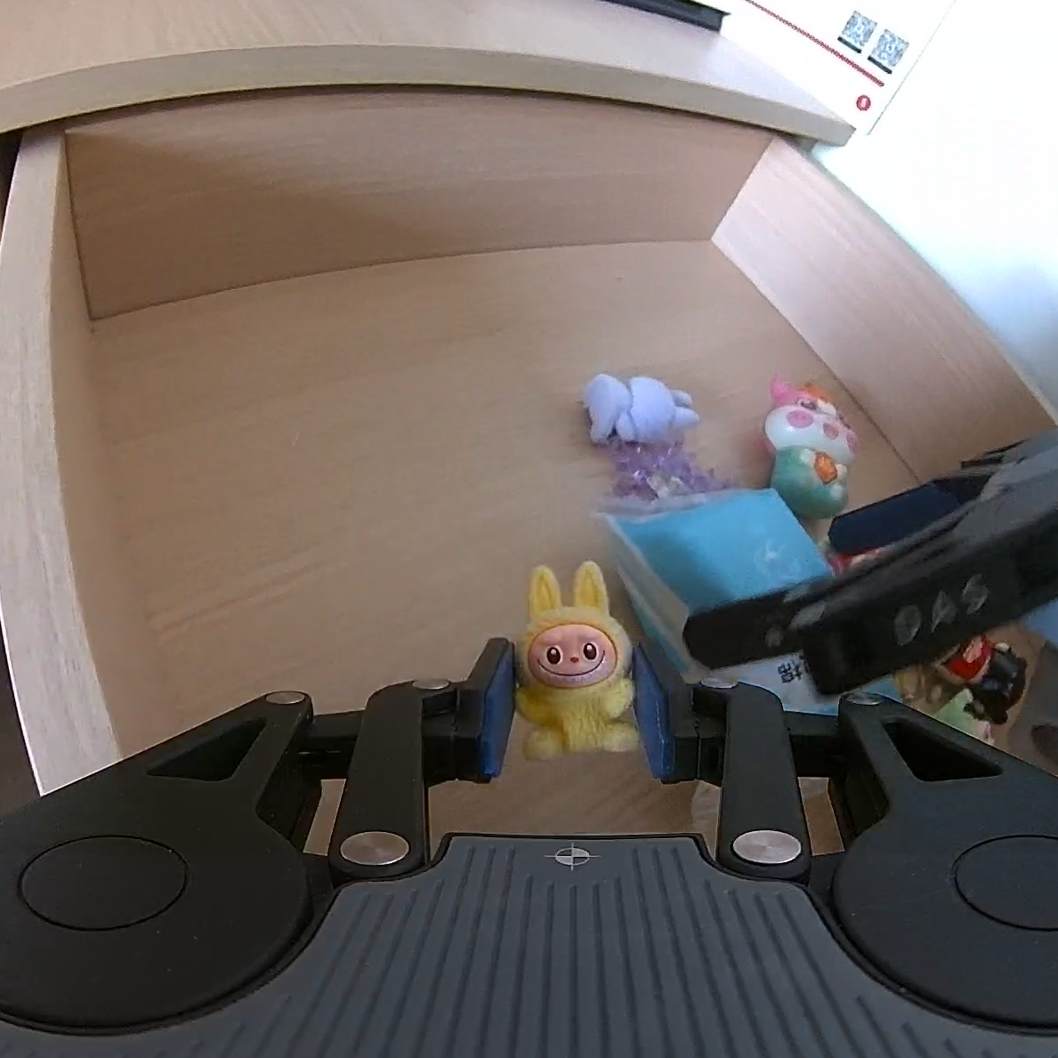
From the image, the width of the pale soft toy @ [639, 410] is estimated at 2.9 cm.
